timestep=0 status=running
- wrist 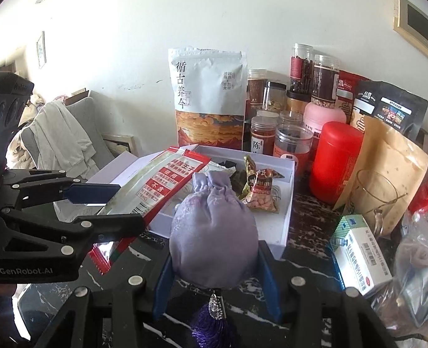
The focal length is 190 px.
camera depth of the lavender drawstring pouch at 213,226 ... 10 centimeters
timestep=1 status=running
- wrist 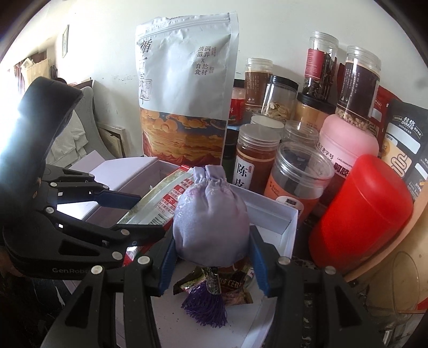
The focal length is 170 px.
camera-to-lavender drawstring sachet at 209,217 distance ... 10 centimeters
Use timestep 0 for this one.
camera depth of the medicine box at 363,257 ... 17 centimeters
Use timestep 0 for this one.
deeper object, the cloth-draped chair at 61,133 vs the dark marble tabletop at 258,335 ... the cloth-draped chair
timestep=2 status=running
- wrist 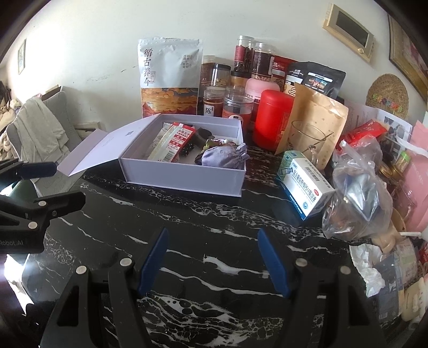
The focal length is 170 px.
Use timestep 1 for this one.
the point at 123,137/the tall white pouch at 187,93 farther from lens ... the point at 123,137
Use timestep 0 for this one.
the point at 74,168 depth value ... 77 centimeters
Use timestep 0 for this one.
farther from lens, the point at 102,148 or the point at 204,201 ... the point at 102,148
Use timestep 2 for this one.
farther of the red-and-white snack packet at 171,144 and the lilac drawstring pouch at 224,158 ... the red-and-white snack packet
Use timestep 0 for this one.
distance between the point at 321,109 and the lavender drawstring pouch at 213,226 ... 40 centimeters
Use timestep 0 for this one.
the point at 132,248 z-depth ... 29 centimeters
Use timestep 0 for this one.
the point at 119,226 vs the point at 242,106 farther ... the point at 242,106
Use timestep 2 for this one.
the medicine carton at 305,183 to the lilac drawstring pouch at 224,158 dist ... 15 centimeters
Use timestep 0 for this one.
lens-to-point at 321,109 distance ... 36 centimeters
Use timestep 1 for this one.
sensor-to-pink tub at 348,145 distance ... 16 centimeters
